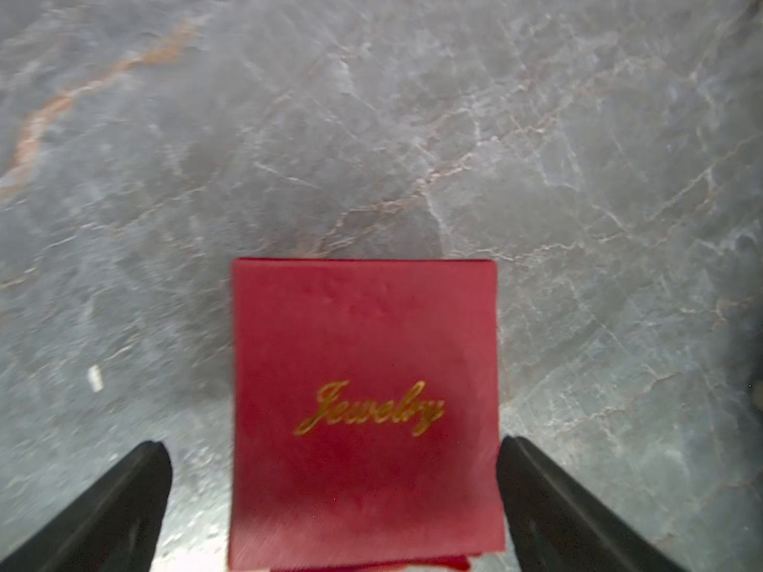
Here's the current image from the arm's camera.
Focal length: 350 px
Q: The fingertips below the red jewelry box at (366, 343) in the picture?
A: yes
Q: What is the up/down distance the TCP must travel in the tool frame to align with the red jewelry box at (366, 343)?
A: up: 1.3 centimeters
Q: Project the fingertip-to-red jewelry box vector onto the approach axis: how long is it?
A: 2.8 centimeters
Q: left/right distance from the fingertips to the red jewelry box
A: right: 1.0 centimeters
